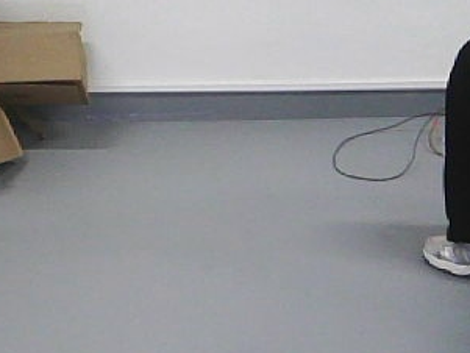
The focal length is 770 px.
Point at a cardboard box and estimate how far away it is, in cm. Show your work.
Location: (32, 63)
Opposite edges: (1, 22), (1, 102)
Size in the image = 102 − 22 = 80 px
Actual size ≈ 25.4 cm
Distance = focal length × actual size ÷ size in the image = 770 × 25.4 ÷ 80 = 244.5 cm
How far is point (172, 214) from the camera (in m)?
2.091
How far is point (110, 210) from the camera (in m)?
2.112
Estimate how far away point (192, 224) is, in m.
2.038
